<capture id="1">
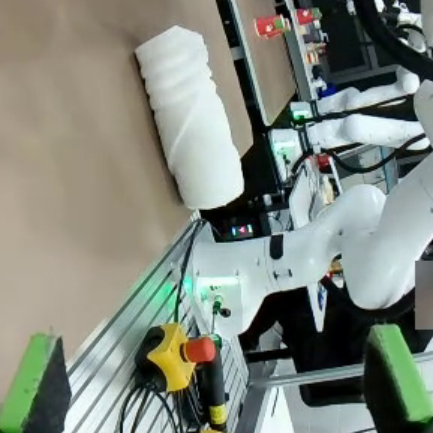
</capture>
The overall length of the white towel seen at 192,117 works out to 21 cm.
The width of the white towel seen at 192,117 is 8 cm.
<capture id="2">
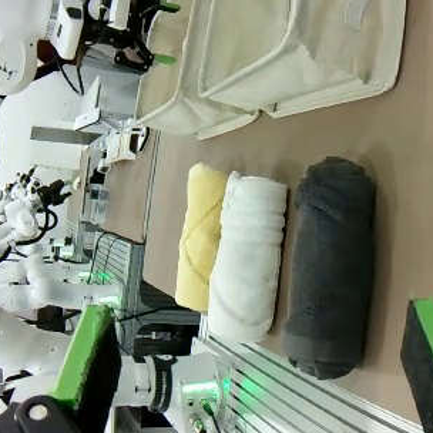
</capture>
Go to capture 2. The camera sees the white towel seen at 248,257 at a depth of 63 cm.
